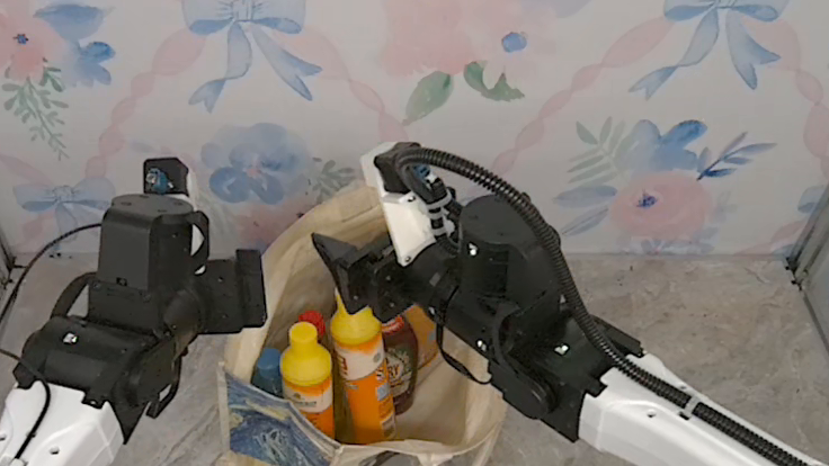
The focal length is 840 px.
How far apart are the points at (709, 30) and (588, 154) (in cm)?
20.7
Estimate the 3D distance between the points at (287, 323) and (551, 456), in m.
0.391
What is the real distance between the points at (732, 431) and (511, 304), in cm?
16.7
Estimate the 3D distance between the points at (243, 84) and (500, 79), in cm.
32.3
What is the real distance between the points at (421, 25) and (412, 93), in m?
0.094
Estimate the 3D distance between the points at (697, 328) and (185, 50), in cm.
76.9
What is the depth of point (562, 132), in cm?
110.7
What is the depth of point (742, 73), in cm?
104.8
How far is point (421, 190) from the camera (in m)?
0.619
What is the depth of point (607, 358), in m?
0.564
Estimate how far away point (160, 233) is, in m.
0.572
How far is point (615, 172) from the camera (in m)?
1.162
